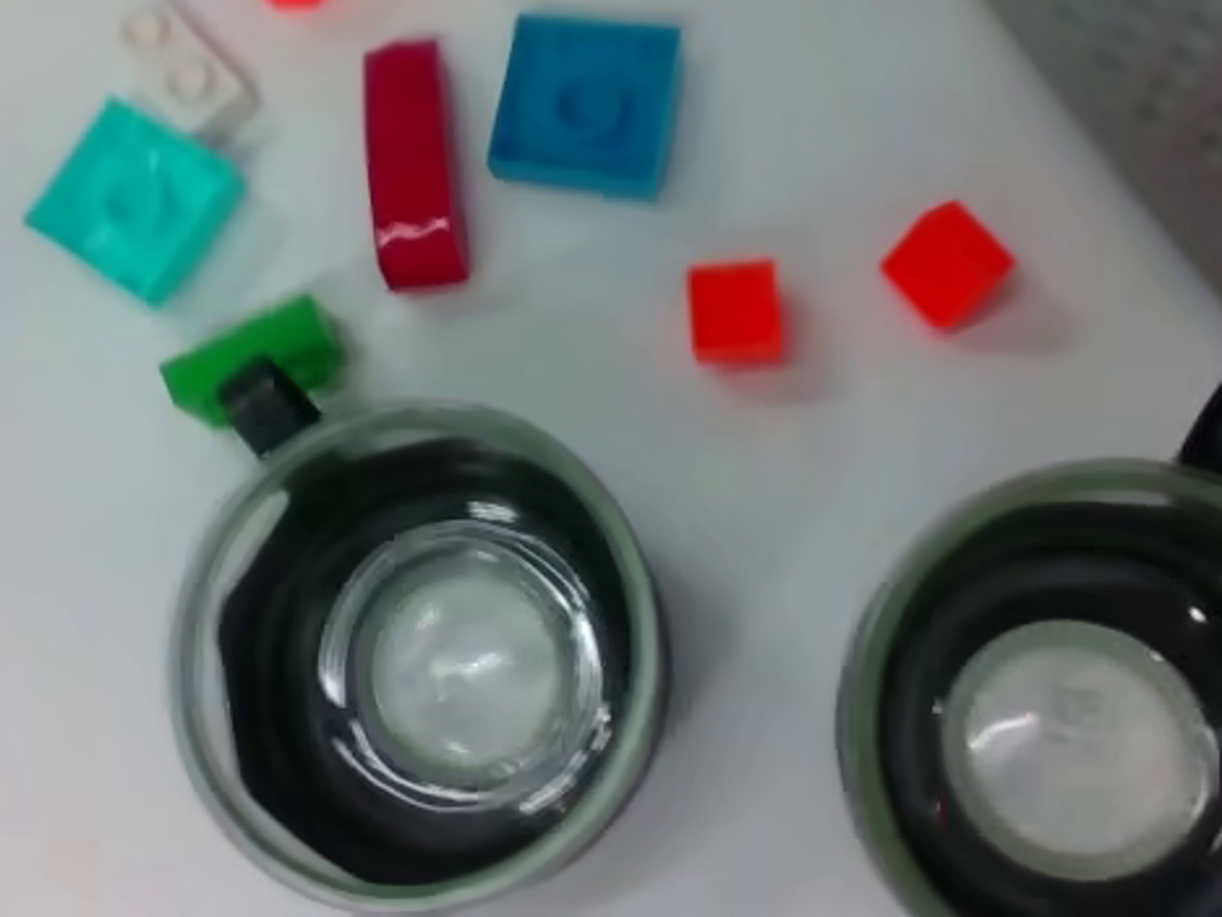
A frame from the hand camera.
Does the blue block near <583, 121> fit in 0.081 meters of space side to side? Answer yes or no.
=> yes
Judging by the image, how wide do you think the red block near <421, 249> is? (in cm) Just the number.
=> 1.6
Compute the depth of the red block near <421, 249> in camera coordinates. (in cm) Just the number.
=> 29.2
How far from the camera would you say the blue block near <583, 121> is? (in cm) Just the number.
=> 29.5
